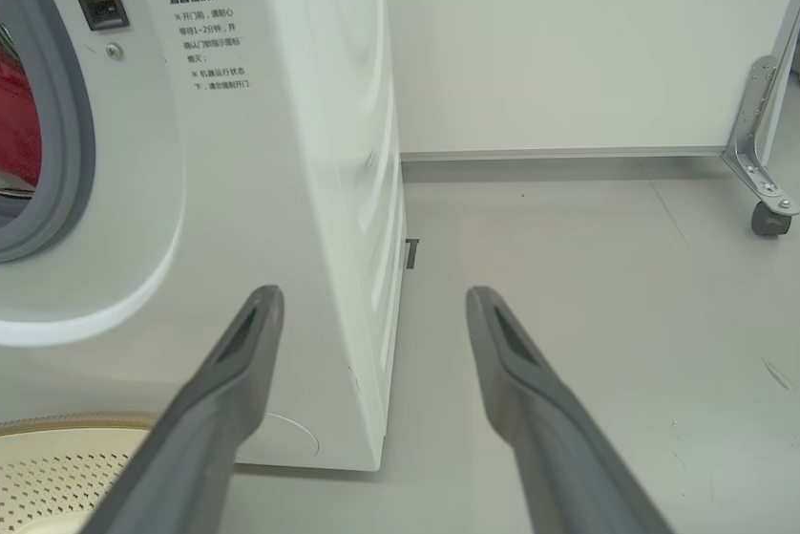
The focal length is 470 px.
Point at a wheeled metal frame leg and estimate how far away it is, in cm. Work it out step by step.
Location: (778, 208)
Edges: (746, 80), (767, 235)
Span in pixels = √((767 − 746)² + (235 − 80)²) = 156 px
True span ≈ 24.4 cm
Depth = focal length × true span / span in pixels = 470 × 24.4 / 156 = 73.5 cm
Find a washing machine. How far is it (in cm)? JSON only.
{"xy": [10, 299], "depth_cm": 39.5}
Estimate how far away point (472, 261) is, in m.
0.770
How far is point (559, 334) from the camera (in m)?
0.632
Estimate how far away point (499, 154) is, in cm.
86.3
